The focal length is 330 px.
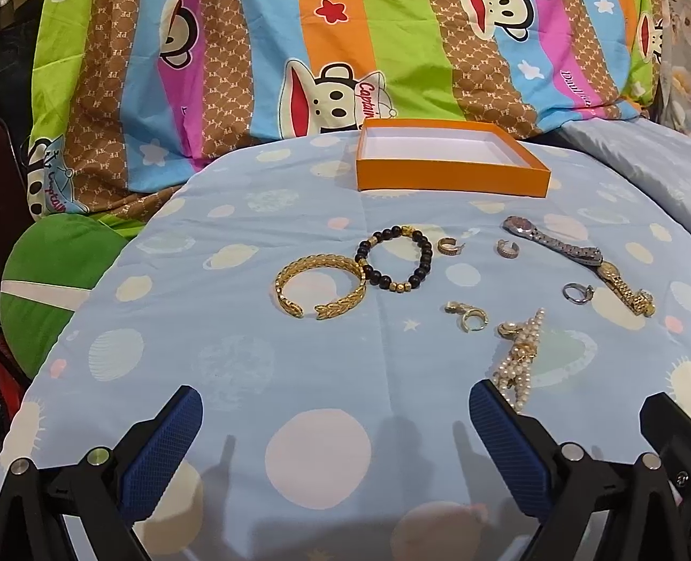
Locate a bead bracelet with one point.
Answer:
[395,265]

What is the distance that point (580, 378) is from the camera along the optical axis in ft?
0.463

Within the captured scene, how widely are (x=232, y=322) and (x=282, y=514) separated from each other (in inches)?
4.80

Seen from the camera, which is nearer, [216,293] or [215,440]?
[215,440]

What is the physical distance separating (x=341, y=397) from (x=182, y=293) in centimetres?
14.7

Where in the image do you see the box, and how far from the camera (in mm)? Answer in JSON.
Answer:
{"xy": [451, 177], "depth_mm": 304}

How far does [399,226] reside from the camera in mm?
259

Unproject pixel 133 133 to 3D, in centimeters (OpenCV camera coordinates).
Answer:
(-40.1, -28.6, 48.6)

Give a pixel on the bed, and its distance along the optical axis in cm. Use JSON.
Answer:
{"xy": [237, 359], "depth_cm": 17.6}

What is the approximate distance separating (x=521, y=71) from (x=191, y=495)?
82.9 cm

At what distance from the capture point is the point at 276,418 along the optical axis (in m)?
0.146

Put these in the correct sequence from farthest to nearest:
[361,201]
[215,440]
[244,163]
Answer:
1. [244,163]
2. [361,201]
3. [215,440]

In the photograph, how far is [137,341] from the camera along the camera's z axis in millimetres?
188

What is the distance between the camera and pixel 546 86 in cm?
52.8

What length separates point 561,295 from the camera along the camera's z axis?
7.52 inches

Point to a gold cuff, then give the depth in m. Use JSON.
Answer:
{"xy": [320, 286], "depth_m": 0.219}

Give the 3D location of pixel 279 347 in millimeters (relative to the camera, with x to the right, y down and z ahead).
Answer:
(-37, 38, 181)

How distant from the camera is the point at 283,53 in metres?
0.493

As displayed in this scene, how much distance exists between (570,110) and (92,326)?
2.763ft

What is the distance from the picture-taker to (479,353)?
0.543 feet

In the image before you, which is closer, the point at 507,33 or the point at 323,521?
the point at 323,521
